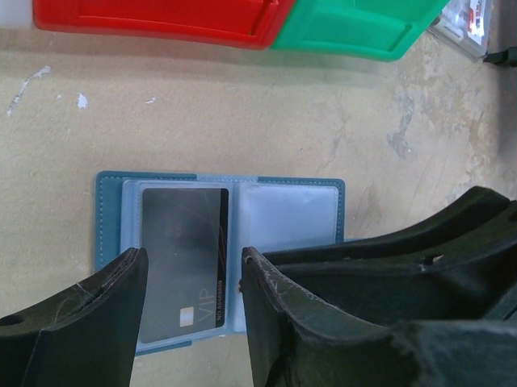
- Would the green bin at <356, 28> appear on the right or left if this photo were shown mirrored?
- left
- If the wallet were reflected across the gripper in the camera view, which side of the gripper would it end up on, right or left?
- right
